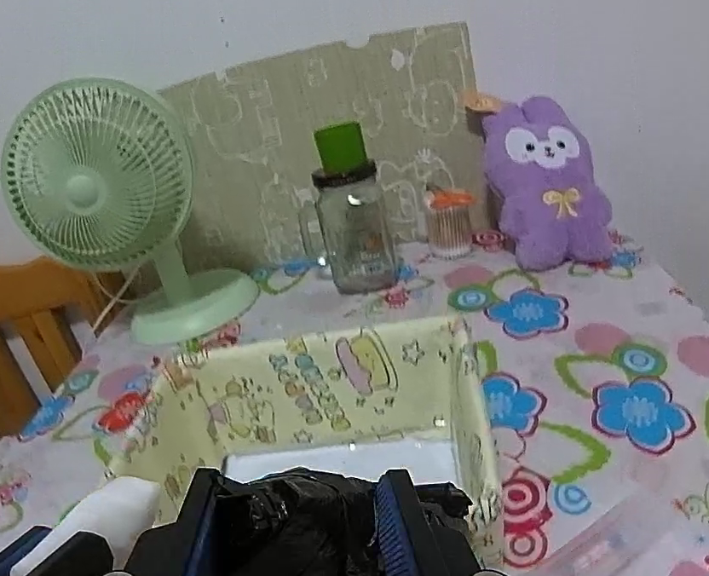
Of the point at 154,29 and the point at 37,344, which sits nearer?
the point at 154,29

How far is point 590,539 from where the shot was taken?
0.828ft

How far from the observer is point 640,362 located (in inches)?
15.13

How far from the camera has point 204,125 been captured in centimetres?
66.1

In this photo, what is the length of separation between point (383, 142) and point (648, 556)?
56.2 centimetres

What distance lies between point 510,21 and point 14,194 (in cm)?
61.8

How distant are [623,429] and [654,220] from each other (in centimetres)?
48.4

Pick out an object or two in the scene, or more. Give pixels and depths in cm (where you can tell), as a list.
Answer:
- crumpled black plastic bag (306, 553): 9.6 cm
- yellow cartoon-print fabric bin (331, 383): 33.2 cm
- clear plastic pouch (604, 549)
- bench (647, 365): 37.8 cm

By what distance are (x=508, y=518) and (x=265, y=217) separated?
53.5cm

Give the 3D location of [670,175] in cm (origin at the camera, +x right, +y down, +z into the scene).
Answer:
(46.0, -17.4, 65.4)

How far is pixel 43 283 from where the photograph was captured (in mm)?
721

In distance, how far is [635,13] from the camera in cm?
56.5

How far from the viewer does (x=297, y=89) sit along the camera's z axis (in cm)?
64.0

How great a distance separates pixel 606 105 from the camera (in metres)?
0.623

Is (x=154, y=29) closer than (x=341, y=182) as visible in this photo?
No

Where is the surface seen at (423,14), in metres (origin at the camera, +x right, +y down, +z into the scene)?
(0.092, -0.343, 0.592)

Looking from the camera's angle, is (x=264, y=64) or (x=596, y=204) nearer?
(x=596, y=204)

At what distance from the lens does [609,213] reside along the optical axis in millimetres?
560
